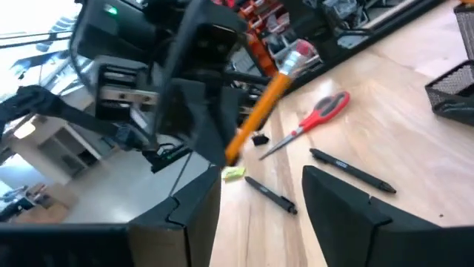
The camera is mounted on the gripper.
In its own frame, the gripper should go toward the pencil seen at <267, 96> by 8 millimetres to the right and 25 millimetres up.
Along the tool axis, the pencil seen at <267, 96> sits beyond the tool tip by 52 millimetres.
